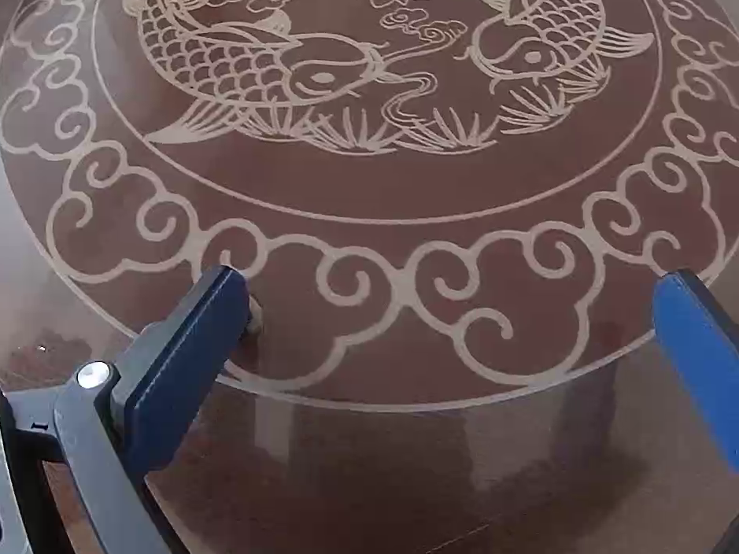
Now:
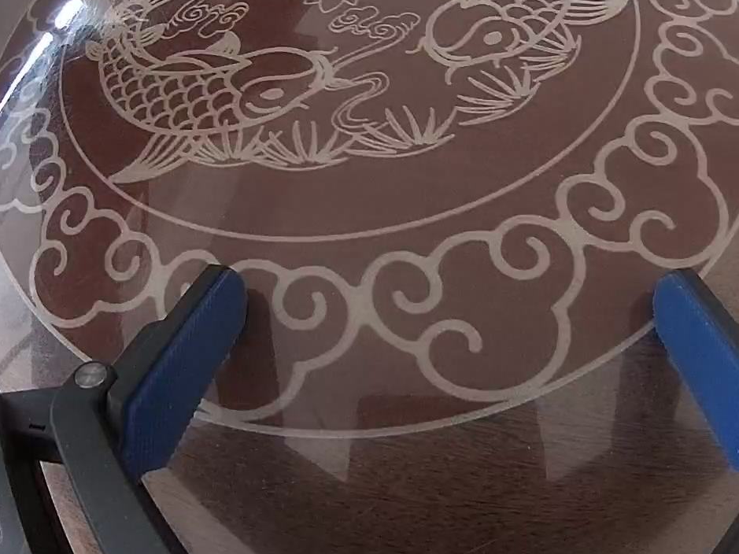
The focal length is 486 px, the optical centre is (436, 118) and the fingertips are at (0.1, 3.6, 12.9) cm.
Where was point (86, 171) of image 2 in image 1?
[119, 125]
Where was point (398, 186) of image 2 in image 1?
[443, 181]
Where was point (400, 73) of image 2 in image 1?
[448, 77]
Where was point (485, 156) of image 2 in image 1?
[523, 165]
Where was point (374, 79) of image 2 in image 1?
[423, 78]
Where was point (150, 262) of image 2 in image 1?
[188, 225]
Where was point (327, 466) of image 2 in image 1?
[361, 437]
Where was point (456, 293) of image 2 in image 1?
[492, 284]
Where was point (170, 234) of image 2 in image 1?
[211, 200]
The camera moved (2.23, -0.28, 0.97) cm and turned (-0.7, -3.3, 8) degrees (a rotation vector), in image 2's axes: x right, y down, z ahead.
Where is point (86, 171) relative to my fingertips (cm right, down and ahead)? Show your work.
Same point in image 1: (119, 125)
Lens distortion: too large to triangulate
Depth ≈ 13.1 cm
Right of the camera ≈ -11.8 cm
Down from the camera ≈ 1.8 cm
Offset = (right, down, depth) − fingertips = (-11.8, 1.8, 13.1) − (0.1, 3.6, 12.9) = (-11.9, -1.8, 0.2) cm
Is that point where the fingertips would close? no
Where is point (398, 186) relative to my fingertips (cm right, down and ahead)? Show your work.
Same point in image 1: (443, 181)
Lens distortion: small
Without the rotation = (443, 181) rotated by (0.7, 3.3, -8) degrees = (479, 172)
Shift in x = 479 − 398 = 81 px
Pixels from centre = 479 − 436 = 43 px
Depth = (focal length × move right − pixels from centre × move ahead) / shift = (486 × 2.23 − 43 × 0.97) / 81 = (1083.78 − 41.71) / 81 = 1042.07 / 81 = 12.9 cm
Right of the camera = (x − centre x) × depth / focal length = (398 − 436) × 12.9 / 486 = -1.0 cm
Down from the camera = (y − centre y) × depth / focal length = (186 − 118) × 12.9 / 486 = 1.8 cm
Offset = (right, down, depth) − fingertips = (-1.0, 1.8, 12.9) − (0.1, 3.6, 12.9) = (-1.1, -1.8, 0.0) cm
Is that point where the fingertips would close? no
